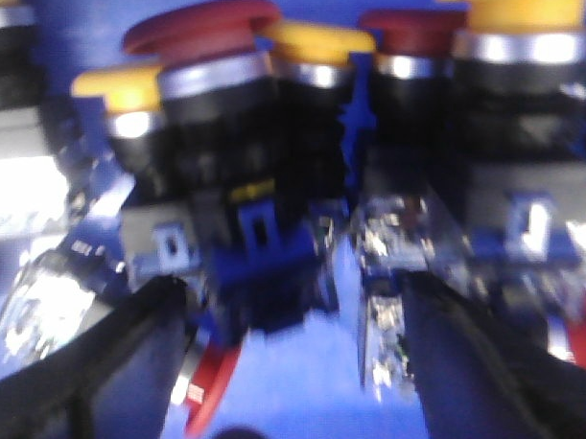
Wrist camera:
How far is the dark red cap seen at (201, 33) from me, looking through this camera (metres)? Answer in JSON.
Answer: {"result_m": 0.102}
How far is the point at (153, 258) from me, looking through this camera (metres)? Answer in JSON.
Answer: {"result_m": 0.133}
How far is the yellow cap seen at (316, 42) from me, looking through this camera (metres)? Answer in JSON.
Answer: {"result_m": 0.126}
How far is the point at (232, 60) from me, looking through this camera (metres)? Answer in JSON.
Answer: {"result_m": 0.102}
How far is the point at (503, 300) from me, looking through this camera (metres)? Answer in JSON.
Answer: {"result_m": 0.110}
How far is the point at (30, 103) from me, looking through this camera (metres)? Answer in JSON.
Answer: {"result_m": 0.127}
